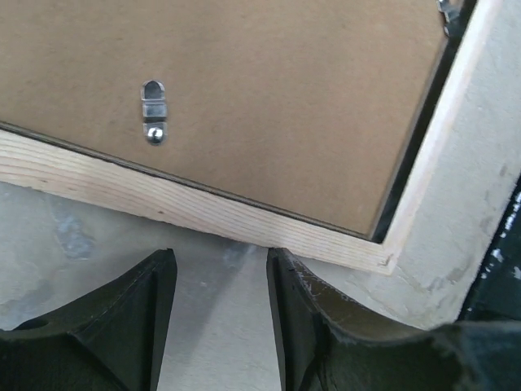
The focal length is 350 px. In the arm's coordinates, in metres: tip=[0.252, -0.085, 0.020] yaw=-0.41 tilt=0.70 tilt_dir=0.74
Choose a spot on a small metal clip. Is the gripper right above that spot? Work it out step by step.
Small metal clip: at (153, 89)
Where the gripper would land: (215, 248)
Offset right in the picture ≈ -0.026 m
Offset up in the picture ≈ 0.067 m
Picture right, in the arm's axes = (cos(yaw), sin(yaw)) = (cos(-0.41), sin(-0.41)) = (0.917, -0.399)
Picture up, in the arm's axes = (-sin(yaw), cos(yaw)) = (0.399, 0.917)
Move = offset right × picture right + offset up × picture up = -0.026 × (0.917, -0.399) + 0.067 × (0.399, 0.917) = (0.003, 0.072) m
Target = tip + move = (0.252, -0.085) + (0.003, 0.072) = (0.255, -0.013) m
Distance to move = √(0.003² + 0.072²) = 0.072 m
Lined up (within 0.02 m)? 0.072 ≥ 0.02, so no
